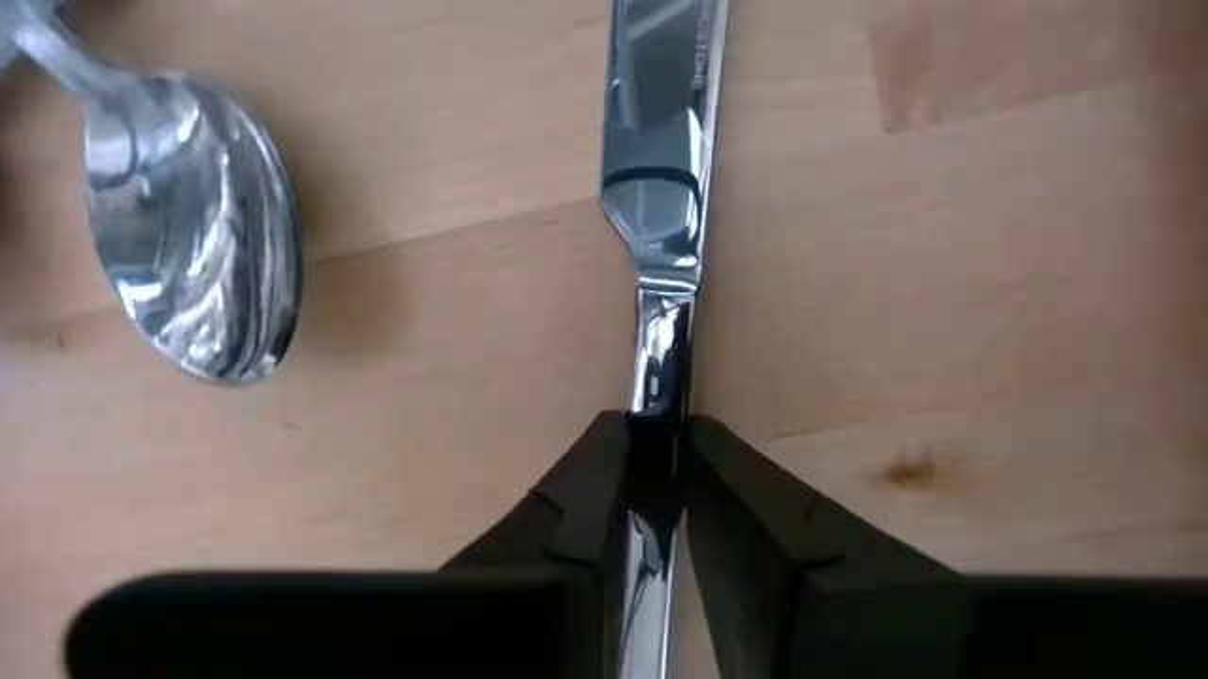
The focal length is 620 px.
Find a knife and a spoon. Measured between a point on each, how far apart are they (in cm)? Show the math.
Knife: at (669, 31), depth ≈ 8.9 cm
Spoon: at (191, 197), depth ≈ 8.6 cm
Offset in the image plane ≈ 7.2 cm
Depth offset = 8.9 - 8.6 = 0.3 cm
Total distance = √(offset in the image plane² + depth offset²) = √(7.2² + 0.3²) = 7.2 cm
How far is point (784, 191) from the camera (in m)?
0.093
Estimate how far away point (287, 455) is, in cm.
10.3
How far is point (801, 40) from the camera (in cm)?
9.0
